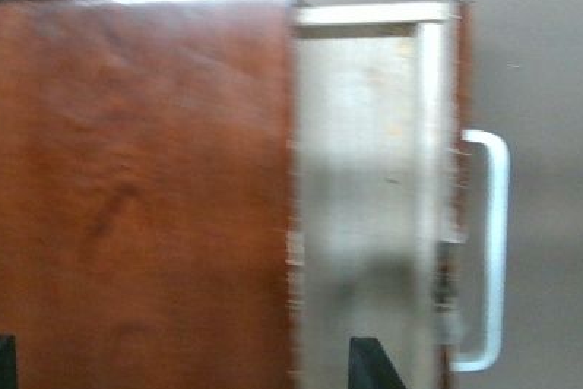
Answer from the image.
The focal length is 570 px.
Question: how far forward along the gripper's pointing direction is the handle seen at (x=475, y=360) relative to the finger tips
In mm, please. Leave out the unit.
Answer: 209

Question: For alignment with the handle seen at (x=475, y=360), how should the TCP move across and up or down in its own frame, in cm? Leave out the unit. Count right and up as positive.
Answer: +18.4, -10.9

